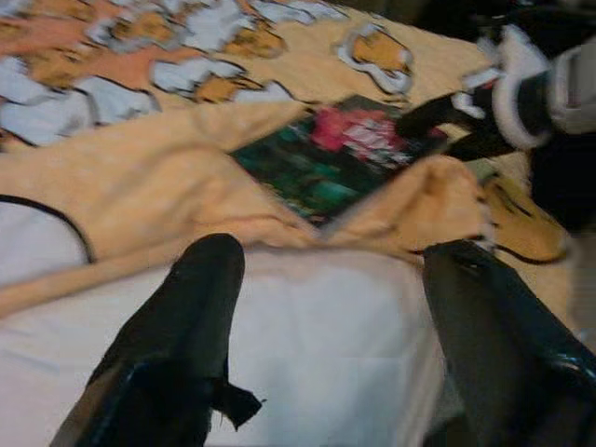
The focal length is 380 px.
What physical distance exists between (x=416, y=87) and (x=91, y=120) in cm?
43.5

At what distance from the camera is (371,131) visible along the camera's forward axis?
409 millimetres

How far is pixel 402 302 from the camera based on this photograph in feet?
1.114

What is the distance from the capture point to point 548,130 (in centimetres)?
29.0

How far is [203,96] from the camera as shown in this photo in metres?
0.493

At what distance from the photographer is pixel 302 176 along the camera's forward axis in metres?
0.359

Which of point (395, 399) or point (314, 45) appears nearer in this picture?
point (395, 399)

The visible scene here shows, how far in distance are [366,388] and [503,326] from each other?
0.810 feet

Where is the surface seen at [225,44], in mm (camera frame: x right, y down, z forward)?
(-126, -298, 614)

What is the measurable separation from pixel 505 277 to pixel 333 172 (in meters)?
0.296

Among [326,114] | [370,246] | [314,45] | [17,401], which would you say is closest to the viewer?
[17,401]

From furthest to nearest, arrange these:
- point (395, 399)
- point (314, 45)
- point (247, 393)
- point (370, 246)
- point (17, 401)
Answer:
point (314, 45), point (370, 246), point (395, 399), point (17, 401), point (247, 393)

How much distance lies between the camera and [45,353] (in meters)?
0.267

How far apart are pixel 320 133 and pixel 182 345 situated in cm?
36.6

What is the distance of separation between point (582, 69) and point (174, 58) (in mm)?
512

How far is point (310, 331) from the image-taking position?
300mm

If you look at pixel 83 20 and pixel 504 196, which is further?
pixel 83 20

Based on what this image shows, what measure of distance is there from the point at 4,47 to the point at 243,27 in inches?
14.31

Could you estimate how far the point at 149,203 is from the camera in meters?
0.308

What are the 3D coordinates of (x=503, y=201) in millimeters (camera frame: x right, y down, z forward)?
(211, -27, 399)

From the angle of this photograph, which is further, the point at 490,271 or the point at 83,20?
the point at 83,20

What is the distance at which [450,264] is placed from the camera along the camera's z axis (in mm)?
87

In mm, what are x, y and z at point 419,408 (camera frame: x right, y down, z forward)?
(100, 156, 327)
